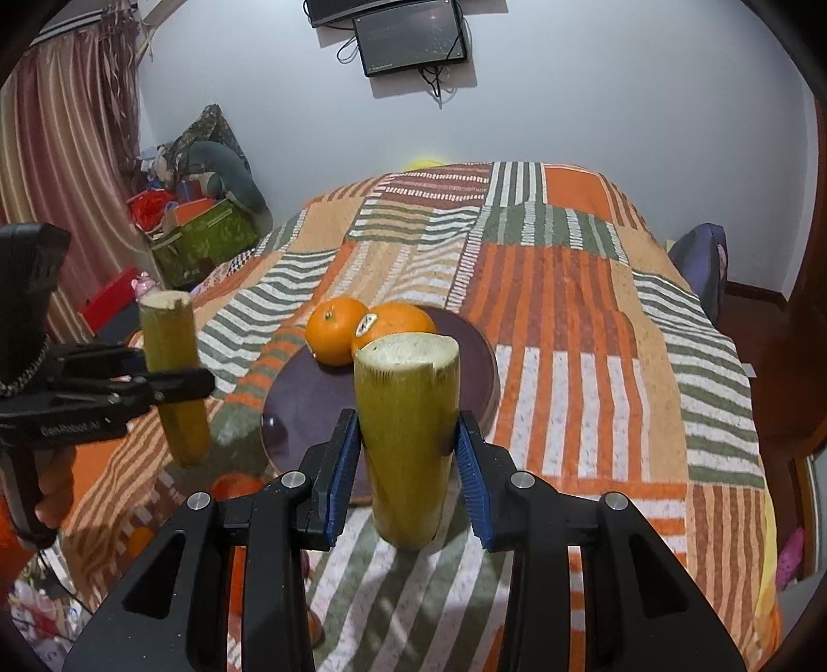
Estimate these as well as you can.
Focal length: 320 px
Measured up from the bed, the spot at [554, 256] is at 0.0cm.
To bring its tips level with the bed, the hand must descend 7.5cm.
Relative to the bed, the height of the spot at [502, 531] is 11.0cm.
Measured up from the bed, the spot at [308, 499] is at 11.4cm.
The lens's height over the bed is 18.7cm.
